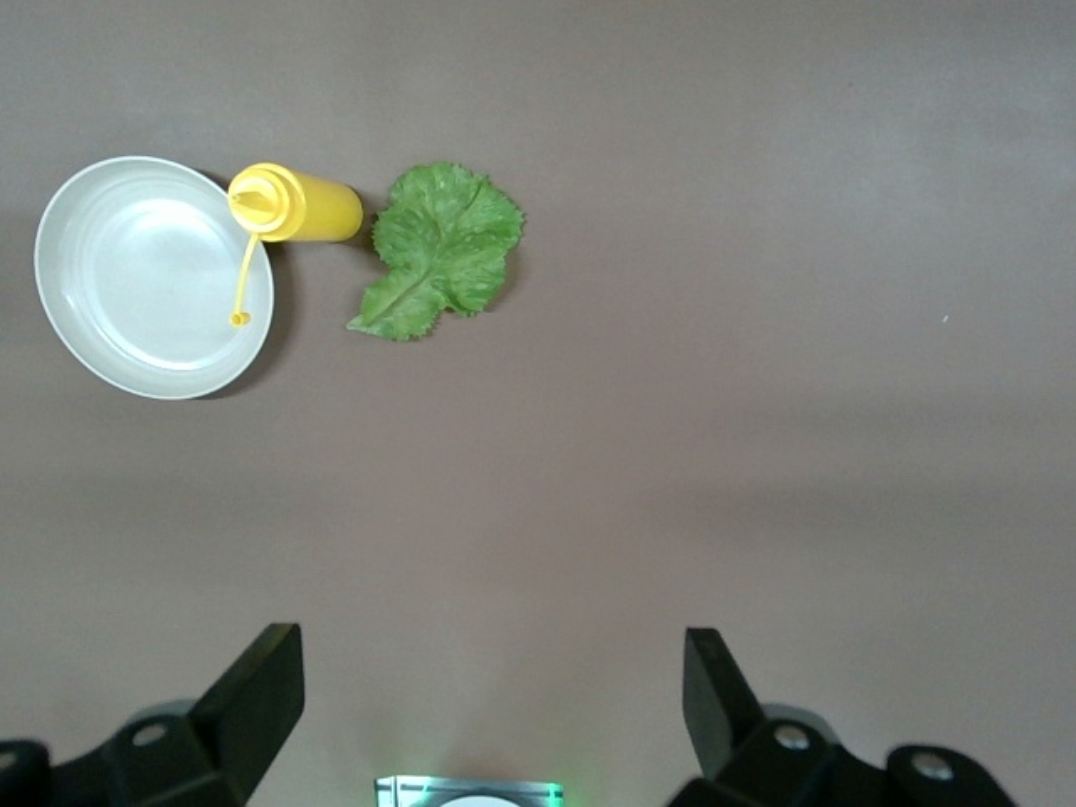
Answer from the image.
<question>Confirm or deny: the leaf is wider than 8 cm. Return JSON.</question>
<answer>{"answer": true}</answer>
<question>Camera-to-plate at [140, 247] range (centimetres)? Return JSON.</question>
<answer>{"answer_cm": 54.6}</answer>
